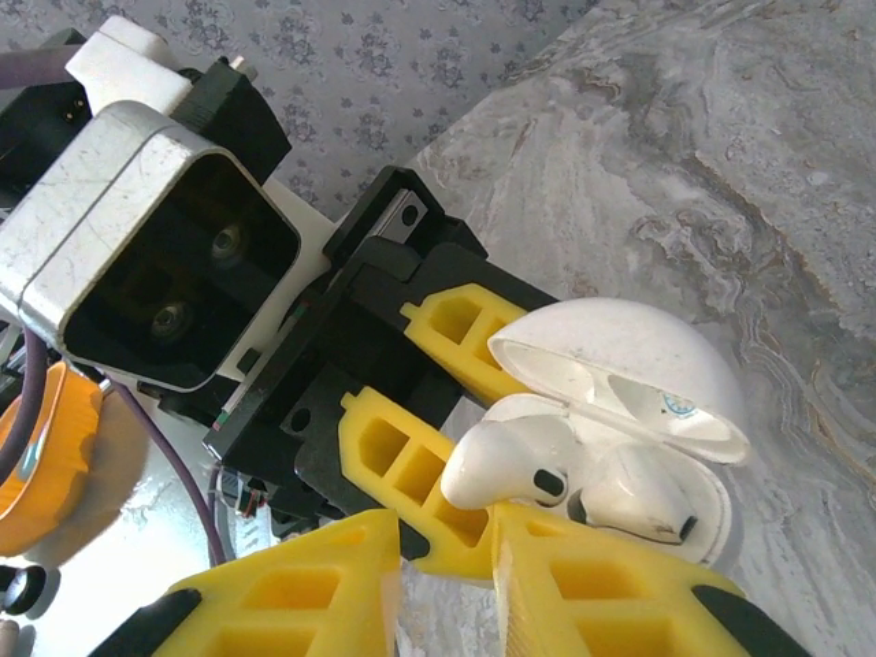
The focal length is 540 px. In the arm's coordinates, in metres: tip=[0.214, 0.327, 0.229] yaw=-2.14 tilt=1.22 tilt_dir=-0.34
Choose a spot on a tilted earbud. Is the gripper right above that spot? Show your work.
Tilted earbud: at (500, 463)
Spot straight below the gripper: (490, 556)
Offset right in the image ≈ 0.013 m
Offset up in the image ≈ 0.007 m
Image right, in the arm's axes = (cos(yaw), sin(yaw)) = (cos(-2.14), sin(-2.14)) = (-0.539, -0.842)
Image up, in the arm's axes = (-sin(yaw), cos(yaw)) = (0.842, -0.539)
Move = offset right · image right + offset up · image up = 0.013 · (-0.539, -0.842) + 0.007 · (0.842, -0.539) = (-0.001, -0.015) m
Target = tip + move = (0.214, 0.327) + (-0.001, -0.015) = (0.213, 0.312) m
Distance to move = √((-0.001)² + (-0.015)²) = 0.015 m
Lined up (within 0.02 m)? 0.015 < 0.02, so yes
